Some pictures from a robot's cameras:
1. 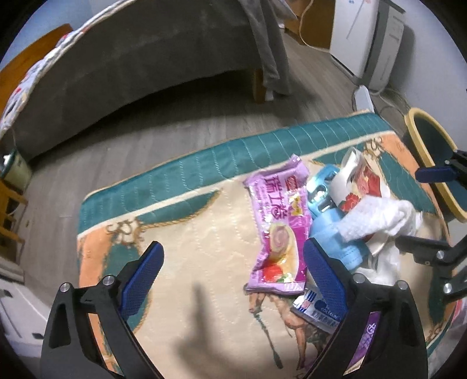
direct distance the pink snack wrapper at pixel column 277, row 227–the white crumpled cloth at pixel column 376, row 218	84 millimeters.
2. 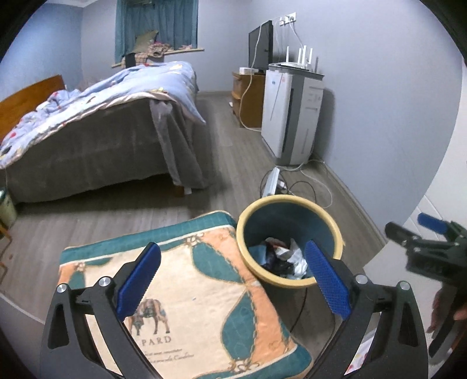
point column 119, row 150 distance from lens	641 millimeters.
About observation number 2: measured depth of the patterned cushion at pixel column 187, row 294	306 millimeters.
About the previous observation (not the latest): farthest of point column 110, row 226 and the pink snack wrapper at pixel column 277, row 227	Point column 110, row 226.
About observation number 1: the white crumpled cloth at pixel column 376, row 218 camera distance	106 millimeters.
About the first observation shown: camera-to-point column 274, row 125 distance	537 millimeters.
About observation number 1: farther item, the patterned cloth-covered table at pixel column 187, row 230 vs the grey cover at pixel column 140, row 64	The grey cover.
